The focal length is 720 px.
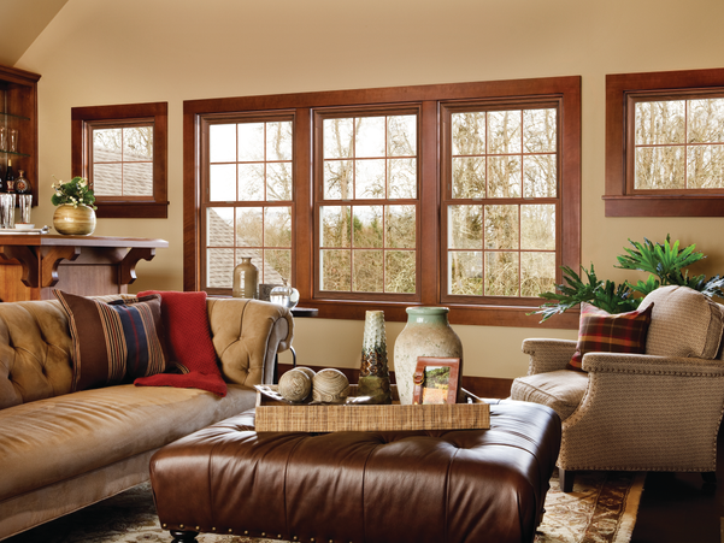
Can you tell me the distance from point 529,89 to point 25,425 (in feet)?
13.1

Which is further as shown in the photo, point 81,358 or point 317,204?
point 317,204

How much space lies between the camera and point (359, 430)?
2.26 meters

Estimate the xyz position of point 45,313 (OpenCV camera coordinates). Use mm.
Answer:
(-1407, 187, 3206)

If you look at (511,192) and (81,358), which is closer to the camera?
(81,358)

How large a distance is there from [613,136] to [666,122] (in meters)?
0.36

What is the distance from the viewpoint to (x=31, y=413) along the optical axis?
262cm

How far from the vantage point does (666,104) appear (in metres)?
4.95

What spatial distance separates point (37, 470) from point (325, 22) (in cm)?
428

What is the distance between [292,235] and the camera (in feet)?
19.2

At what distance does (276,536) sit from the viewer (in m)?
2.05

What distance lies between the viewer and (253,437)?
2.21m

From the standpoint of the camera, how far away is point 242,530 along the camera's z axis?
208cm

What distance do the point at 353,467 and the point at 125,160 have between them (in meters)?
5.00

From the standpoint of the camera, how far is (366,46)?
5.52 metres

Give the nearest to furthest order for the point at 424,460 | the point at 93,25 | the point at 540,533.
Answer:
1. the point at 424,460
2. the point at 540,533
3. the point at 93,25

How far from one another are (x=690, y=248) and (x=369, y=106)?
2512 mm

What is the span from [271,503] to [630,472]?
91.4 inches

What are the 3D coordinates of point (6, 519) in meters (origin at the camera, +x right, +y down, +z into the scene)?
(-1.08, 0.75, 2.20)

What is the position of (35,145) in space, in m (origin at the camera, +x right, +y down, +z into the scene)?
(-2.92, -1.13, 6.47)

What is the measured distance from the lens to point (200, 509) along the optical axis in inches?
83.1

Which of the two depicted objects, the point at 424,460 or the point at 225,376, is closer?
the point at 424,460

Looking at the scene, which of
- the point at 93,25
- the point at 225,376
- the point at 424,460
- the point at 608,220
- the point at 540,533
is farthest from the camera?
the point at 93,25
